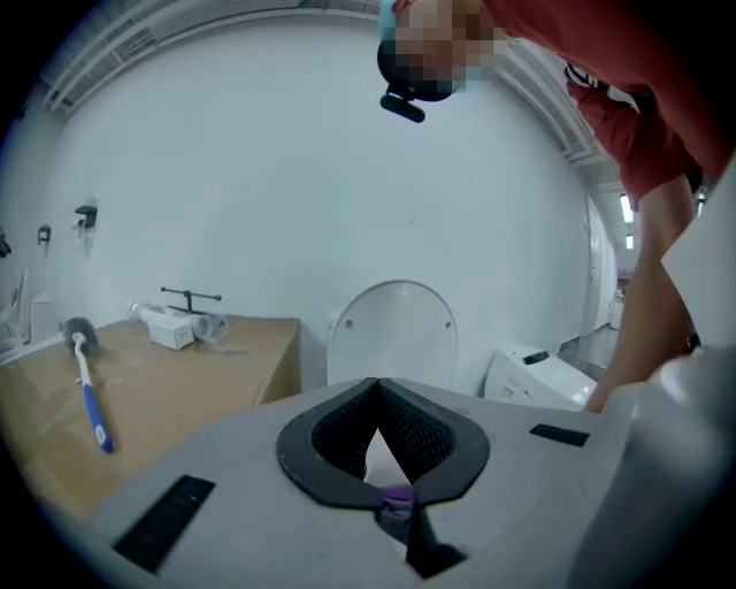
<question>Depth estimate for the surface at x=420, y=327, please. Tell me briefly.</question>
<answer>I'd estimate 437 mm.</answer>
<question>Depth estimate for the surface at x=251, y=196, please. Tell me briefly.</question>
<answer>I'd estimate 489 mm.</answer>
<question>Depth estimate for the surface at x=317, y=396, please. Tell me briefly.</question>
<answer>I'd estimate 81 mm.</answer>
<question>Depth estimate for the surface at x=428, y=264, please. Tell me briefly.</question>
<answer>I'd estimate 663 mm.</answer>
<question>Depth estimate for the surface at x=231, y=283, please. Tell me briefly.</question>
<answer>I'd estimate 504 mm.</answer>
